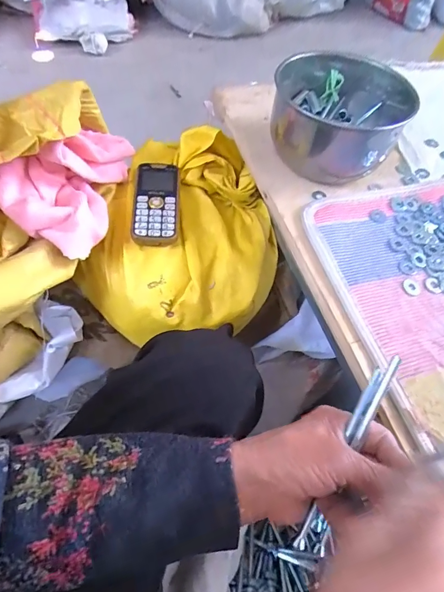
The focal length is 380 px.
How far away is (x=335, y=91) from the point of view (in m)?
0.51

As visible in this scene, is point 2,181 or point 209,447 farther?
point 2,181

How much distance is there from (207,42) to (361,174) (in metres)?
1.87

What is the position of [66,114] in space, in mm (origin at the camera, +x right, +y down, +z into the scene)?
(-170, -199, 410)

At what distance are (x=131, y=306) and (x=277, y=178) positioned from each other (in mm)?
252

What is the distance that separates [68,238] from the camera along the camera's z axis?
420mm

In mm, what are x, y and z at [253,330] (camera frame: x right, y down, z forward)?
(50, 55, 602)

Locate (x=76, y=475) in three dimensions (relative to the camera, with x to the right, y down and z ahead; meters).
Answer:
(-0.105, 0.129, 0.271)

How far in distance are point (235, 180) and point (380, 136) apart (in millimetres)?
205

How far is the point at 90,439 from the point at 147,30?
1.78m

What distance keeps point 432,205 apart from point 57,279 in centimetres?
45.9

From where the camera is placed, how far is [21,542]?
251 mm

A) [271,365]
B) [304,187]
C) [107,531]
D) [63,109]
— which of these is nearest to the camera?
[107,531]

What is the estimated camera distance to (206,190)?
1.785ft

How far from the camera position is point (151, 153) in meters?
0.55

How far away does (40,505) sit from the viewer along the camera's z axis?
0.851ft

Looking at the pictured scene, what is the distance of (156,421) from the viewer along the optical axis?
319 mm

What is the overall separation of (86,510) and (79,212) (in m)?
0.30

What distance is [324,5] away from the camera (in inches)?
88.11

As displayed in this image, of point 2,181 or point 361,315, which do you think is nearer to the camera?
point 361,315

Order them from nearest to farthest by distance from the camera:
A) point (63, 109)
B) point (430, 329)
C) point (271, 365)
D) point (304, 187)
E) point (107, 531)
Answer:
point (107, 531), point (430, 329), point (63, 109), point (304, 187), point (271, 365)

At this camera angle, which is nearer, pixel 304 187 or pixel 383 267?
pixel 383 267

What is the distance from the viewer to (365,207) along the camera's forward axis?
0.45m
